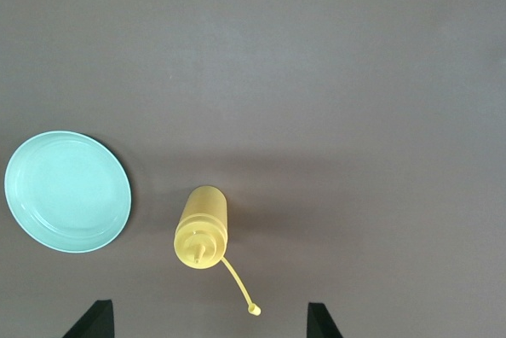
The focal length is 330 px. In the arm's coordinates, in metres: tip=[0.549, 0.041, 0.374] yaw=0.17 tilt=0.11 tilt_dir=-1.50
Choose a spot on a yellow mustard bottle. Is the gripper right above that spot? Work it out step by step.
Yellow mustard bottle: at (203, 229)
Where the gripper would land: (228, 172)
Error right in the image ≈ -0.028 m
Error up in the image ≈ -0.037 m
Image right, in the arm's axes = (cos(yaw), sin(yaw)) = (cos(0.17), sin(0.17)) = (0.986, 0.169)
Image up, in the arm's axes = (-sin(yaw), cos(yaw)) = (-0.169, 0.986)
Move = error right * image right + error up * image up = -0.028 * (0.986, 0.169) + (-0.037) * (-0.169, 0.986) = (-0.021, -0.041) m
Goal = tip + move = (0.549, 0.041) + (-0.021, -0.041) = (0.528, 0.000) m
Length of the move = sqrt((-0.021)^2 + (-0.041)^2) = 0.046 m
Lined up (within 0.02 m)? 0.046 >= 0.02, so no
